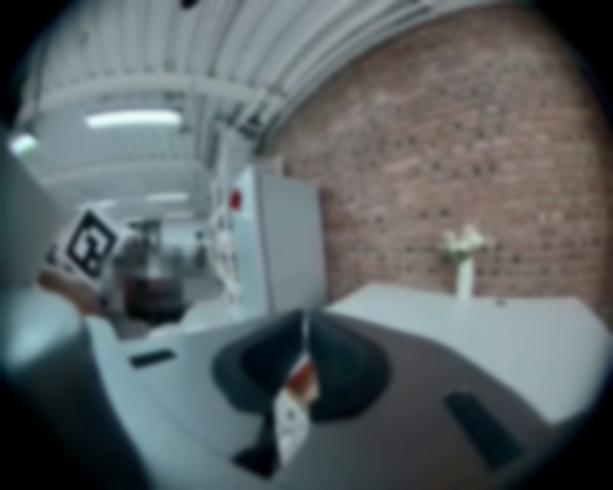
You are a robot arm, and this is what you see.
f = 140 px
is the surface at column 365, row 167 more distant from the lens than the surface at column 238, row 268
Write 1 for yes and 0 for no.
0
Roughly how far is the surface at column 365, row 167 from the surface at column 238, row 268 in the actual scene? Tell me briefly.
Roughly 1184 millimetres.
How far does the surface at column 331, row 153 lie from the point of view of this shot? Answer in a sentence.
The surface at column 331, row 153 sits about 1040 millimetres away.
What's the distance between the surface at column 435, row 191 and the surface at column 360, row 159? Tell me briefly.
Just about 512 millimetres.
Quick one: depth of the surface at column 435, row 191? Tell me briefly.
About 570 millimetres.
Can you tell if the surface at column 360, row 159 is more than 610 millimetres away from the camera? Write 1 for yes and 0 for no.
1
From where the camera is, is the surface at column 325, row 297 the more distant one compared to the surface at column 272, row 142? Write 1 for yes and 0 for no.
0
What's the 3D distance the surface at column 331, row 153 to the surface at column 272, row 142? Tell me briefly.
Estimated: 1197 millimetres.
